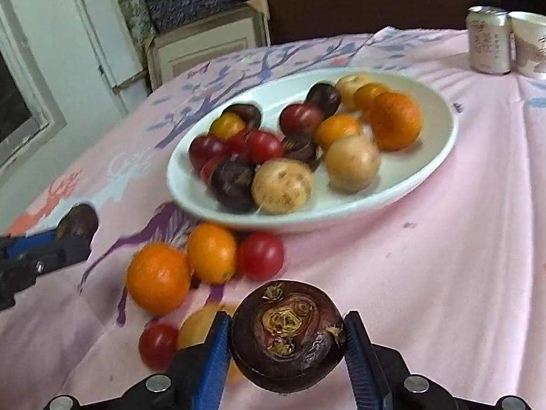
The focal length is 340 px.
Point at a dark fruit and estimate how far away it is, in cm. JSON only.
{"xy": [288, 337], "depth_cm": 10.6}
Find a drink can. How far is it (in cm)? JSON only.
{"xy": [488, 25], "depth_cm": 31.4}
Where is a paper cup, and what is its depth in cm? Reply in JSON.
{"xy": [533, 30], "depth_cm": 27.9}
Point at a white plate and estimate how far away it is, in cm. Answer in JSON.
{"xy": [327, 212], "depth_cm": 18.9}
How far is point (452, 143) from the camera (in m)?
0.209
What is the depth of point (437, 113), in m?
0.257
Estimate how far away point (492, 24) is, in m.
0.310
